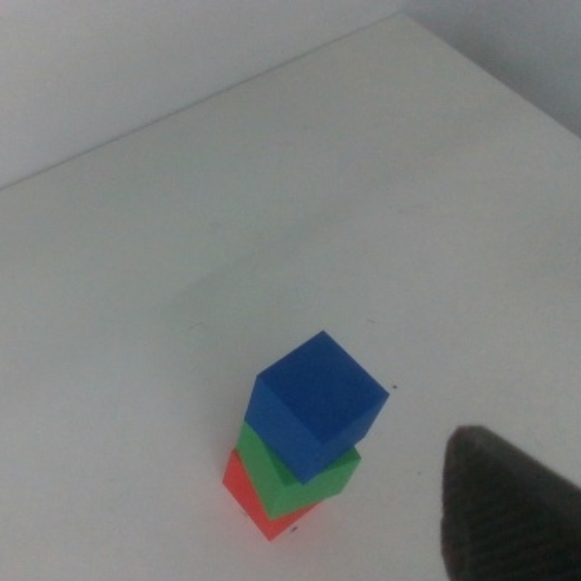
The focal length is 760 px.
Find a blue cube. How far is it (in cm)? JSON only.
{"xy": [317, 402], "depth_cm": 37.5}
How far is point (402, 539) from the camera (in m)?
0.500
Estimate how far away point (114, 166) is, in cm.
70.5
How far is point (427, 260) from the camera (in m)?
0.657
